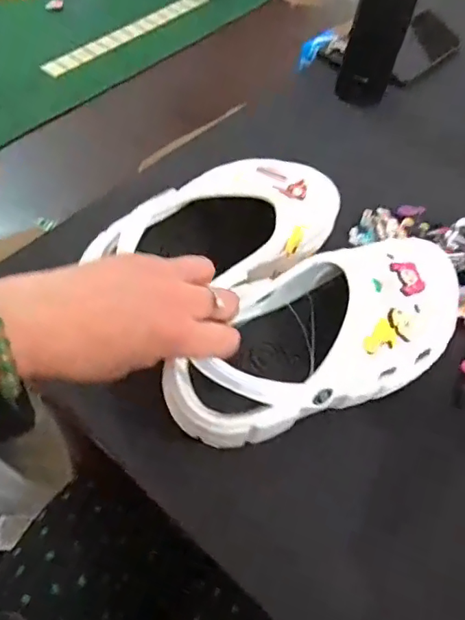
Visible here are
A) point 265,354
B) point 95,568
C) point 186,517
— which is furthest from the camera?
point 95,568

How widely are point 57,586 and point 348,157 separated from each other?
0.555m

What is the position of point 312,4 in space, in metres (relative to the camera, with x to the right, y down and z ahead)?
(0.164, -0.625, 1.044)

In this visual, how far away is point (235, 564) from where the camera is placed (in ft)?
1.390

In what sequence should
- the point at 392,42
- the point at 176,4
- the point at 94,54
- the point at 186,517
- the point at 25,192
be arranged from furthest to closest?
the point at 176,4 > the point at 94,54 > the point at 25,192 > the point at 392,42 > the point at 186,517

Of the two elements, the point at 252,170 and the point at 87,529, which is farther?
the point at 87,529

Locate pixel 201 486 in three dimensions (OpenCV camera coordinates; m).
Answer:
(-0.026, 0.146, 0.444)

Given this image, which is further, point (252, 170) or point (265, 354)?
point (252, 170)

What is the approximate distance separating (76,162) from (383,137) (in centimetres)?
41.1

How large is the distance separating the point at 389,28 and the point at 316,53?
0.543 feet

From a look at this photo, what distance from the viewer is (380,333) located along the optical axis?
14.73 inches

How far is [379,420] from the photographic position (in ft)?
1.504

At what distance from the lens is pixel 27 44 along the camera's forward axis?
0.877m

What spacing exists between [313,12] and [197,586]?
1022mm

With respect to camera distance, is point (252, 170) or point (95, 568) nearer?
point (252, 170)

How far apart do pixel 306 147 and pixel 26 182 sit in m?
0.377

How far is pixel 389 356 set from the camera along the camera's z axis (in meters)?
0.383

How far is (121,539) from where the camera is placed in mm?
521

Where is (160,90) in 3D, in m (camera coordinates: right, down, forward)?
(-0.109, -0.333, 0.771)

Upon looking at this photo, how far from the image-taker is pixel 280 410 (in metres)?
0.361

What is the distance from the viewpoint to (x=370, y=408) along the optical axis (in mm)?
462

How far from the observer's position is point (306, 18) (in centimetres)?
100.6

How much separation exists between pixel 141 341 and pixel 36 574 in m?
0.328
